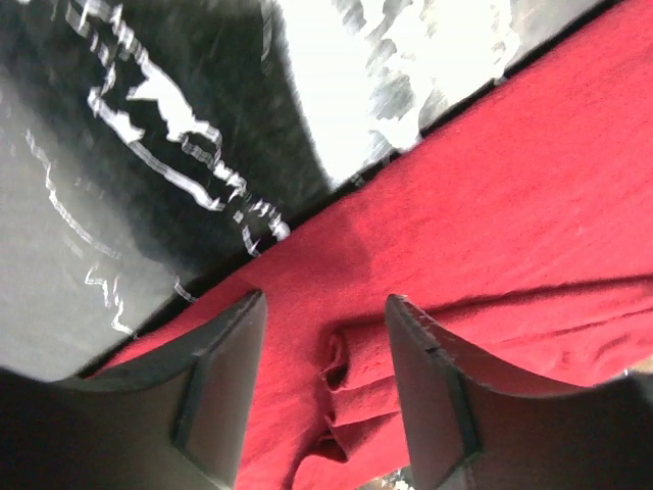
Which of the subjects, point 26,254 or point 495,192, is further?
point 495,192

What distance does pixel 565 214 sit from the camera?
0.169 meters

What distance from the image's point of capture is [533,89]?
0.127 m

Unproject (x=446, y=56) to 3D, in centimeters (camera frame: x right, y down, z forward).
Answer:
(3.4, -5.5, 11.3)

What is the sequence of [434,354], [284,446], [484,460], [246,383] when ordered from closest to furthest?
1. [484,460]
2. [434,354]
3. [246,383]
4. [284,446]

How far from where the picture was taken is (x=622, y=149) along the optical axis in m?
0.157

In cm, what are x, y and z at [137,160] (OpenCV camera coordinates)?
(-5.0, -2.3, 10.4)

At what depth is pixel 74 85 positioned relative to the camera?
0.292 feet

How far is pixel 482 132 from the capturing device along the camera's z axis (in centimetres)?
13.1

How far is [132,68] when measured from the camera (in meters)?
0.090

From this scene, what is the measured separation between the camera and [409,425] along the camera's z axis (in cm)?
11.2

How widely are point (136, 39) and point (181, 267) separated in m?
0.068

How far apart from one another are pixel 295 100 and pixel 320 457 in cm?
18.8

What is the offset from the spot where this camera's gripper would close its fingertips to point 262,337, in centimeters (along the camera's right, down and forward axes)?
(-2.3, 1.5, 0.4)

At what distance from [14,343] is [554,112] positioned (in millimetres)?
196

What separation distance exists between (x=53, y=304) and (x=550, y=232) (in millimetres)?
191

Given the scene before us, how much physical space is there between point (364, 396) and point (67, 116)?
15.9cm

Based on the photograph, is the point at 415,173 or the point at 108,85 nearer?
the point at 108,85

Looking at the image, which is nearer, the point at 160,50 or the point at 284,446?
the point at 160,50

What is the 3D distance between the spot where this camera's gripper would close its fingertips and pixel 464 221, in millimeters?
63

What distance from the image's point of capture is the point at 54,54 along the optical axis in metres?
0.084

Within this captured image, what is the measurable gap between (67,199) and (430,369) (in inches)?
4.00

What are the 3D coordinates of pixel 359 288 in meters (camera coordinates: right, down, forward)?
(0.013, 0.016, 0.158)

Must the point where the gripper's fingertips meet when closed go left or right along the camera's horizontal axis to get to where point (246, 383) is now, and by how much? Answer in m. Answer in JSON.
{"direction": "left", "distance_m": 0.025}

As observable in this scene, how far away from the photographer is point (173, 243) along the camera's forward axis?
124 millimetres

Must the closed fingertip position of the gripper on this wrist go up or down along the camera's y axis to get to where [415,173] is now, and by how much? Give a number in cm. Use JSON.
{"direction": "up", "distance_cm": 4.5}

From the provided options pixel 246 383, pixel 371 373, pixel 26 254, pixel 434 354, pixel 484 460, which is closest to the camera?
pixel 484 460
